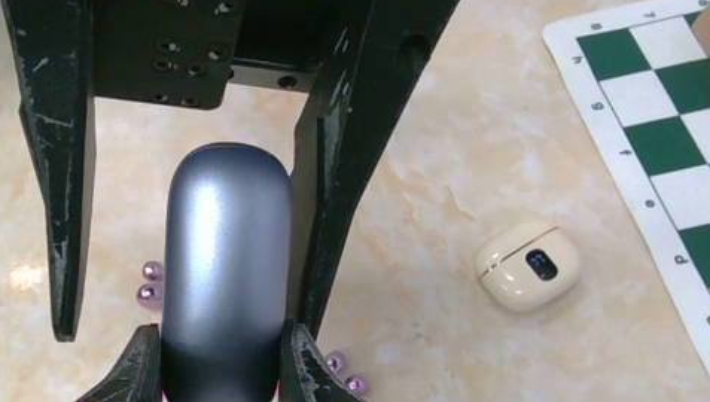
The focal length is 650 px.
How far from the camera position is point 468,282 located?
0.388 metres

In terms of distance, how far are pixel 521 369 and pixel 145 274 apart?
0.223 metres

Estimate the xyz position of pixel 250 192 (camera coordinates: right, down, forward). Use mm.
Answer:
(-21, -2, 128)

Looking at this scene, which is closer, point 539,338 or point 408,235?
point 539,338

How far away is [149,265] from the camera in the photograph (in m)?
0.377

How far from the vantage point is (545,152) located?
0.432 m

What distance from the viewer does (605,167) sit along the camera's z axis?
1.405 feet

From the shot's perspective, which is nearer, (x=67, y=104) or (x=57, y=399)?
(x=67, y=104)

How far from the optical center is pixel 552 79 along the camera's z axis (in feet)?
1.505

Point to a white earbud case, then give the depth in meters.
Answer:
(526, 262), 0.369 meters

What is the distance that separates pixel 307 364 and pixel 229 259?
25 millimetres

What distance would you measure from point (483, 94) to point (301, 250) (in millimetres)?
318

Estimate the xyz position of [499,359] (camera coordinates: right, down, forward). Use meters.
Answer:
(0.078, 0.088, 0.367)

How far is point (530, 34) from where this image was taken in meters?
0.477

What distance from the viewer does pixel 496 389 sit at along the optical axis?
1.179 ft

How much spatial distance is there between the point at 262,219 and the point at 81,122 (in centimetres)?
4.7

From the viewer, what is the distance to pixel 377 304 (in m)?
0.379
